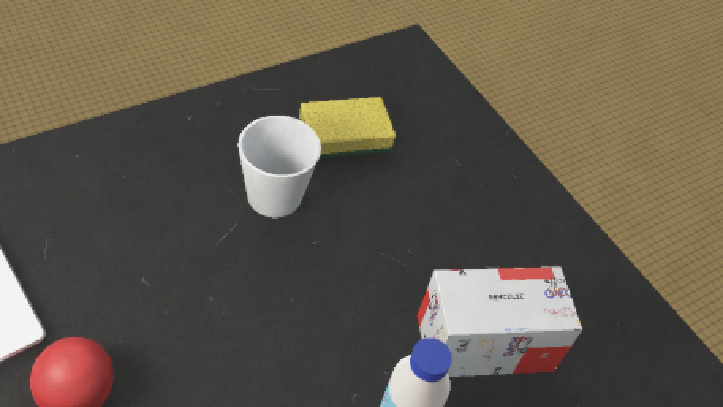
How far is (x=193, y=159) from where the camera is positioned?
0.898 meters

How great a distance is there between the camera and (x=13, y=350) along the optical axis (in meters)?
0.722

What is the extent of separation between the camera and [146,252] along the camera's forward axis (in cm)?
81.6

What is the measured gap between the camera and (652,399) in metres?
0.801

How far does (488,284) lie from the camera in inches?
29.68

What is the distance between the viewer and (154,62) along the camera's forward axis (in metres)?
2.227

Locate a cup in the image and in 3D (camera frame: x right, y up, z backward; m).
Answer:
(277,155), at (-0.091, 0.052, -0.878)

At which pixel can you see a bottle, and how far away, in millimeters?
(413,399), 647 millimeters

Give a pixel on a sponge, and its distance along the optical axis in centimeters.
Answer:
(350, 125), 92.4 centimeters

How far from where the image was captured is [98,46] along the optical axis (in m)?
2.234

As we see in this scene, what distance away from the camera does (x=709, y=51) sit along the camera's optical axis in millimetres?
2613
